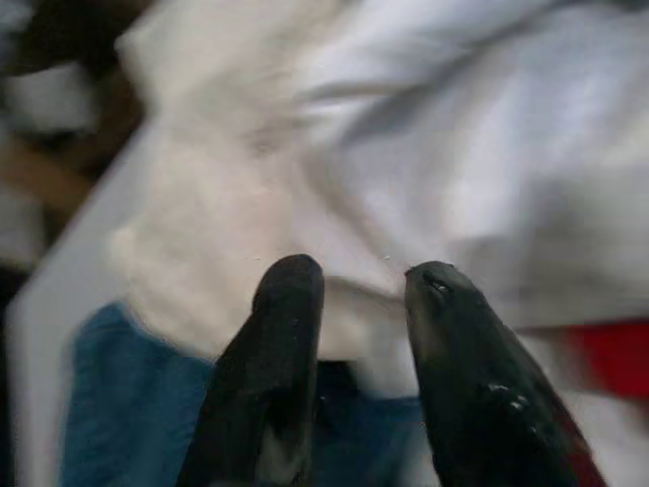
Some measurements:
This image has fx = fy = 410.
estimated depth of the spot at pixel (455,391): 65 millimetres
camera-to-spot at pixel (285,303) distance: 76 millimetres
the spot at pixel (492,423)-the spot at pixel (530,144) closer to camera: the spot at pixel (492,423)
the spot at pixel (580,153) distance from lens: 113 millimetres
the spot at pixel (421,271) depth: 90 millimetres
